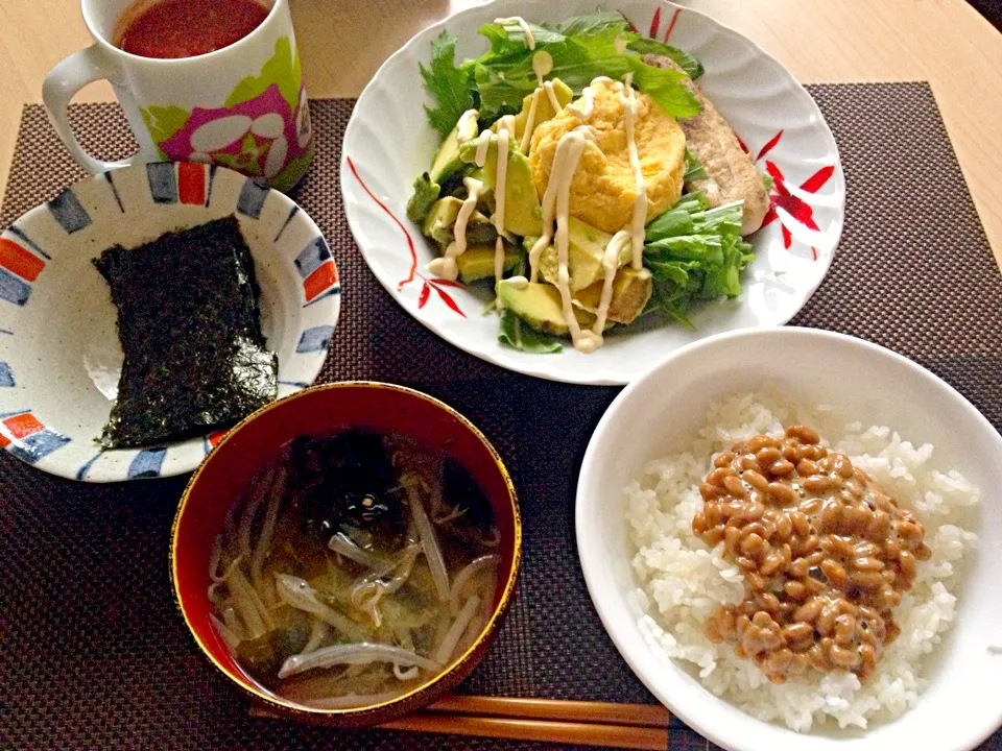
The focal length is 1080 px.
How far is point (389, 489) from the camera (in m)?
0.402
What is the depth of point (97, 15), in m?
0.450
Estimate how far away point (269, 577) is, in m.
0.388
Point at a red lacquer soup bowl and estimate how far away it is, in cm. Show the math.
Location: (268, 447)
Endpoints: (171, 566), (503, 466)
Size in the image = √((503 - 171)² + (566 - 466)²) = 347 px
Real size ≈ 12.1 cm
Distance = focal length × real size / size in the image = 1080 × 12.1 / 347 = 37.7 cm
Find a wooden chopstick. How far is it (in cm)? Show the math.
Location: (556, 710)
Endpoints: (425, 708), (669, 717)
Size in the image = √((669 - 425)² + (717 - 708)²) = 244 px
Real size ≈ 8.8 cm
Distance = focal length × real size / size in the image = 1080 × 8.8 / 244 = 39.0 cm
